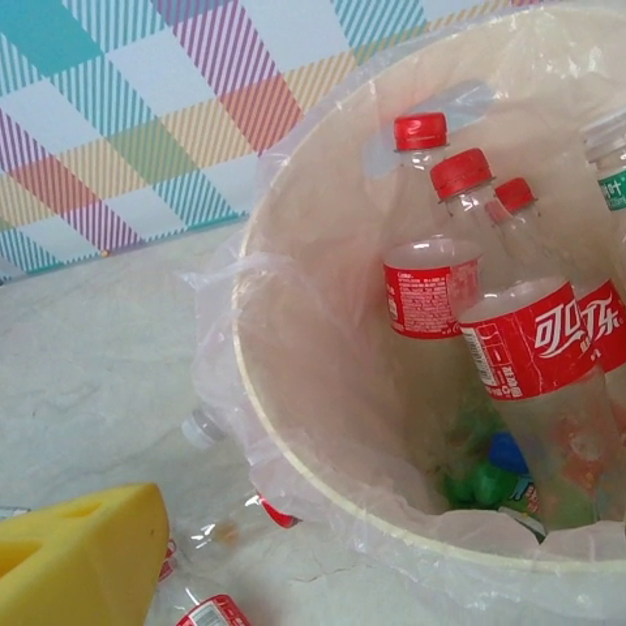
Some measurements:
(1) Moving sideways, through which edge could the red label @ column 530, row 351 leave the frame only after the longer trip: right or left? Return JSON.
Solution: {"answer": "left"}
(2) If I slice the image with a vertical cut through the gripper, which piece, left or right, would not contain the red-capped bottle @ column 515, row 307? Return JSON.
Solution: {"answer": "left"}
